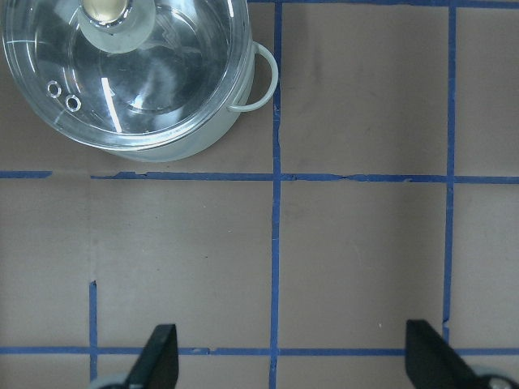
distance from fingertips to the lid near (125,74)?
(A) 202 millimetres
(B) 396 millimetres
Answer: (B)
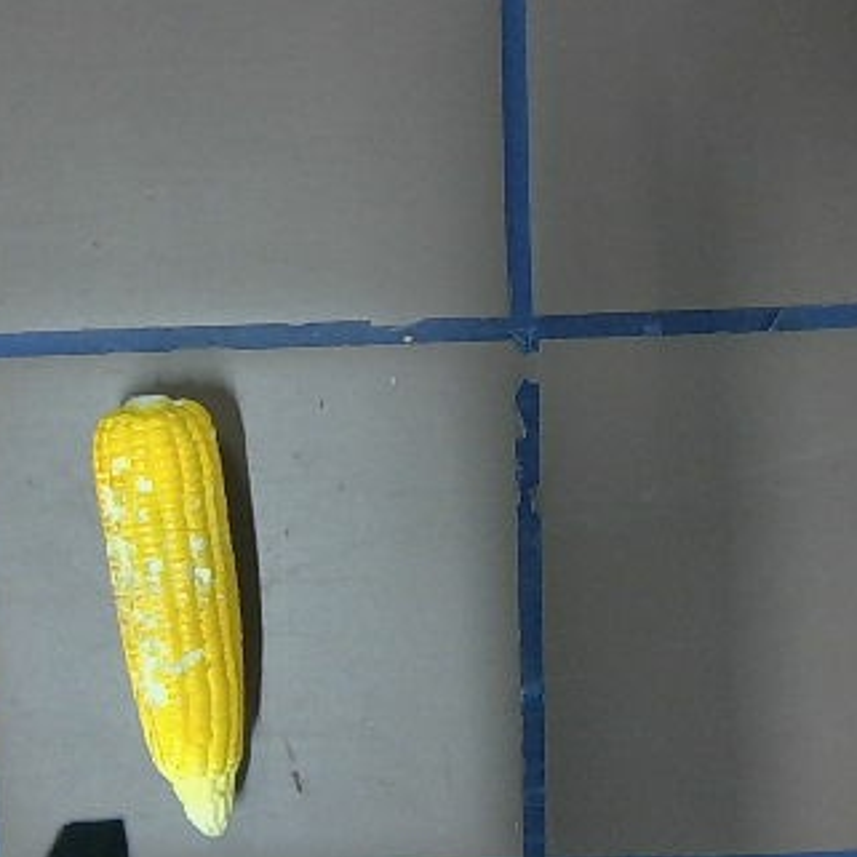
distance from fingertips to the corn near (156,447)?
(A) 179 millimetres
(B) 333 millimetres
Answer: (B)
